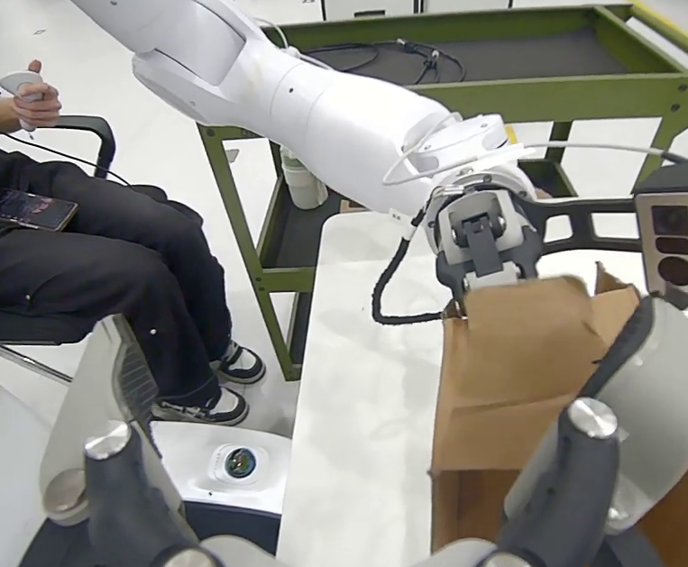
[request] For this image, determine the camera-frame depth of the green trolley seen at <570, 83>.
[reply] About 21.1 inches
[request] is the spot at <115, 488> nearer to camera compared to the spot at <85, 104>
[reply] Yes
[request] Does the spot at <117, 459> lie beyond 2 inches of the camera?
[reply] Yes
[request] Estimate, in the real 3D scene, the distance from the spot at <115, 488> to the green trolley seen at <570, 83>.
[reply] About 25.0 inches
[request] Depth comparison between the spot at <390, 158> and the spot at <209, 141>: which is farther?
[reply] The spot at <209, 141>
